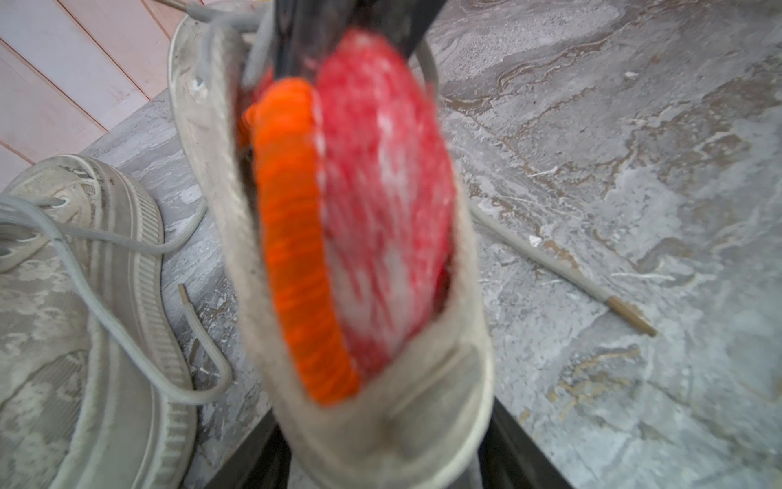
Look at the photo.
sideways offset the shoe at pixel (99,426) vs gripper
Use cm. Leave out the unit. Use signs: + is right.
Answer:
-10
